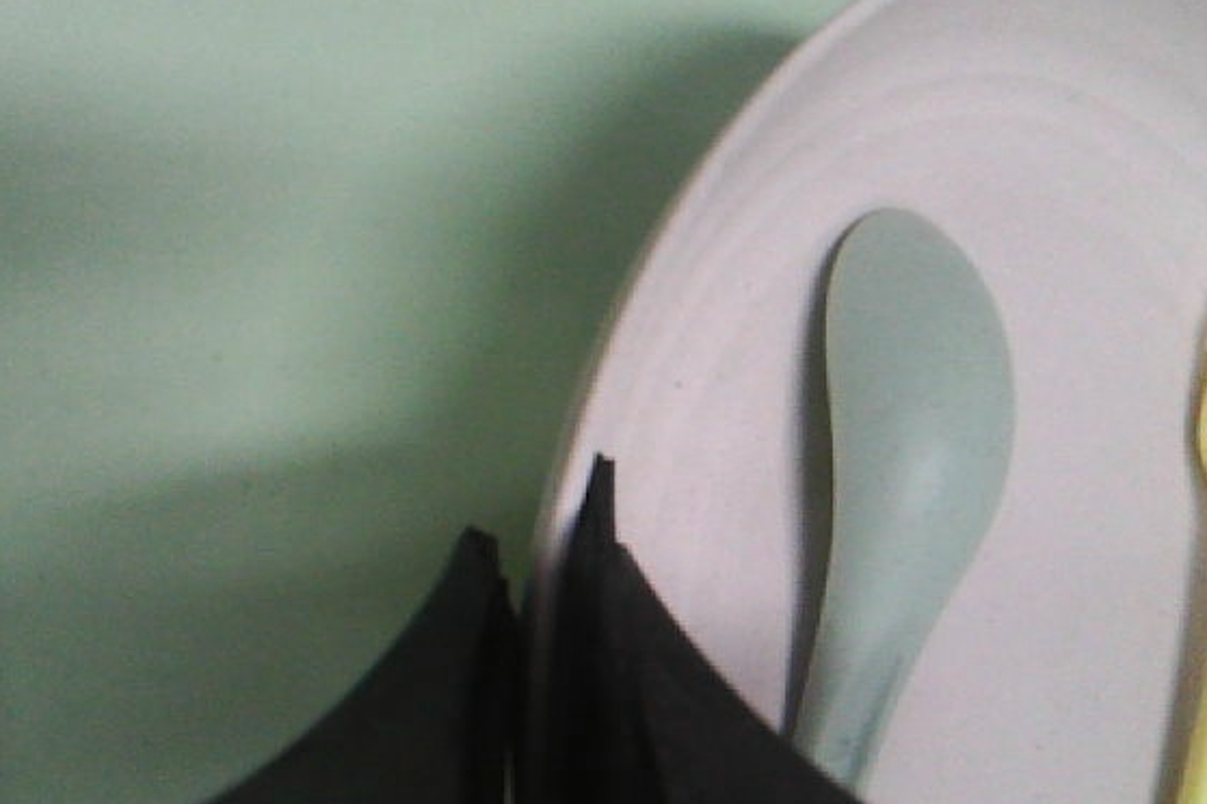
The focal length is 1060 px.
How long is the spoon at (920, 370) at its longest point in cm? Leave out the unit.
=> 8.3
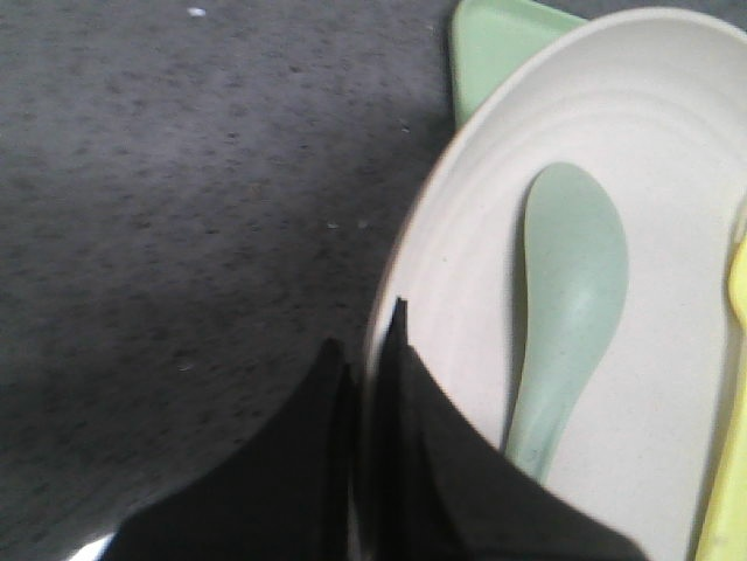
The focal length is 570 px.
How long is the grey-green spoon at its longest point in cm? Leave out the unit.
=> 8.5
